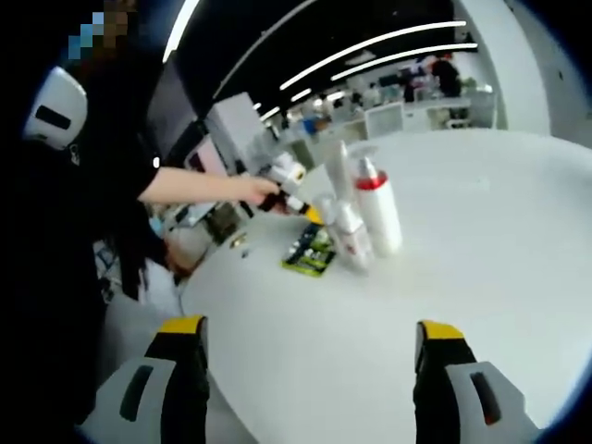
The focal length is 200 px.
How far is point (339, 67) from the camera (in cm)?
365.1
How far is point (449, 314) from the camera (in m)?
0.171
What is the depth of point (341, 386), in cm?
16.4
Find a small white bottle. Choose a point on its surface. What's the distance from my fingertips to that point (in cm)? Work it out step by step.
Where the fingertips would meet: at (324, 311), depth ~ 12.8 cm
Small white bottle: at (356, 244), depth ~ 25.7 cm
Ahead = object depth - fingertip depth = 25.7 - 12.8 = 12.9 cm
Right of the fingertips ~ 5.4 cm
Down from the fingertips ~ -3.8 cm
Straight-line distance = sqrt(ahead**2 + right**2 + down**2) = sqrt(12.9**2 + 5.4**2 + (-3.8)**2) = 14.5 cm
